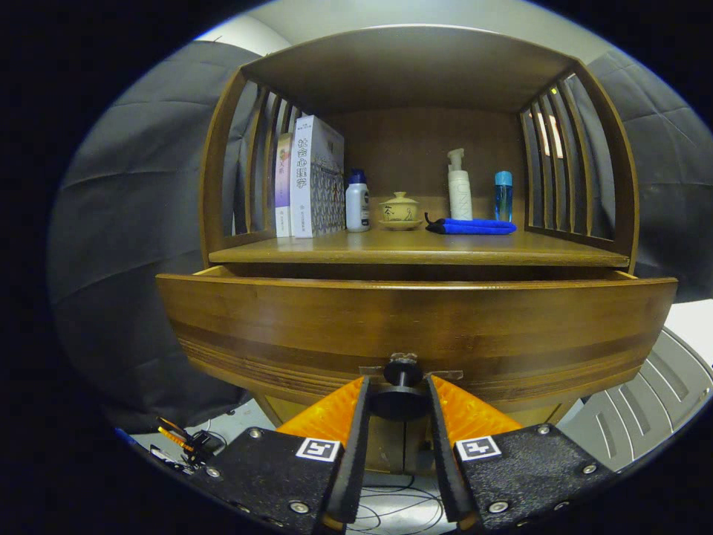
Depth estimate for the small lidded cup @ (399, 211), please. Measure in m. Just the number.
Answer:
0.423
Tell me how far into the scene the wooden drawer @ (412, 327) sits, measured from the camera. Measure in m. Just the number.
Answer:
0.146
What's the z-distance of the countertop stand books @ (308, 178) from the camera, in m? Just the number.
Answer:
0.362
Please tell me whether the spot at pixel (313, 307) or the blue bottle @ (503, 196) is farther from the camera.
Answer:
blue bottle @ (503, 196)
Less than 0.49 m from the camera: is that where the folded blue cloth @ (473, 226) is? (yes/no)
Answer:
Yes
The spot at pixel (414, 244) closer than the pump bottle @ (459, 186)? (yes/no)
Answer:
Yes
